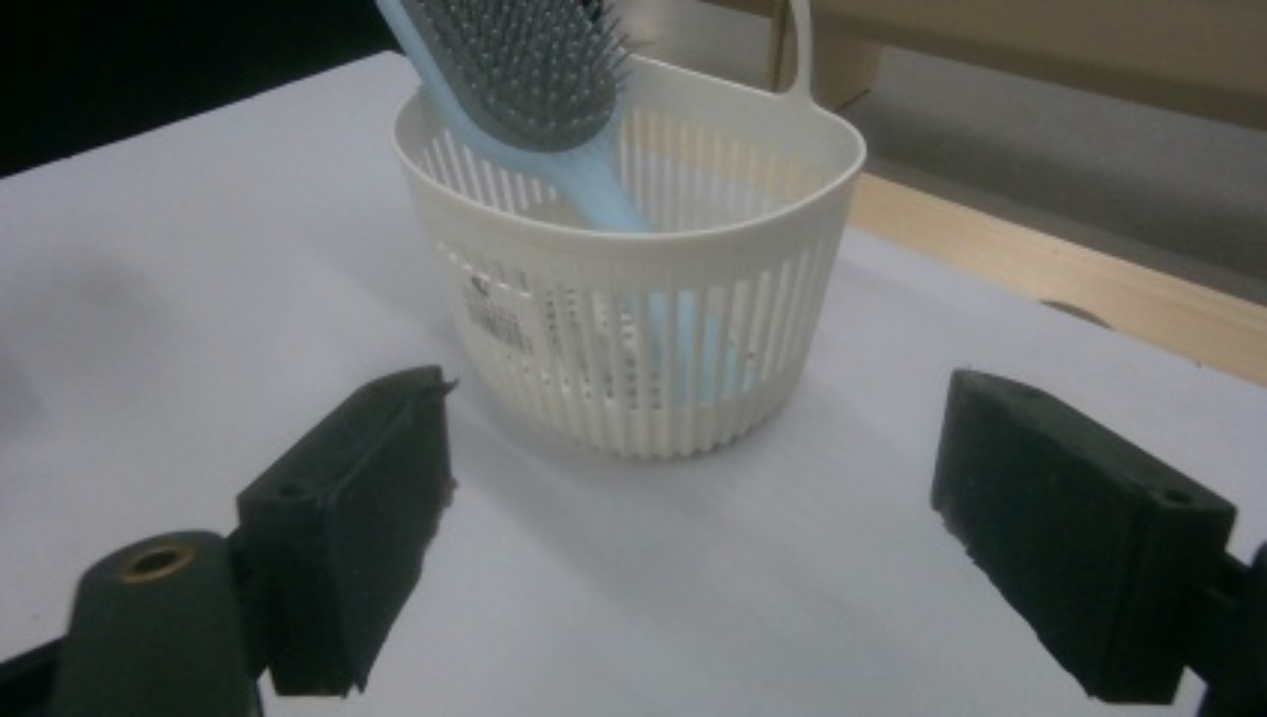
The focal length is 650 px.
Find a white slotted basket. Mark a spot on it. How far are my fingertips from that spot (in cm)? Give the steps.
Where the fingertips would meet: at (683, 396), depth ≈ 11.2 cm
White slotted basket: at (584, 303), depth ≈ 18.5 cm
Forward = object depth - fingertip depth = 18.5 - 11.2 = 7.3 cm
Right of the fingertips ≈ -2.2 cm
Down from the fingertips ≈ -2.2 cm
Distance = sqrt(forward^2 + right^2 + down^2) = sqrt(7.3^2 + (-2.2)^2 + (-2.2)^2) = 7.9 cm
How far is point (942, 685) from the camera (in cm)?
18.2
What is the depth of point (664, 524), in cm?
22.2
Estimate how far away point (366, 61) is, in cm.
55.0
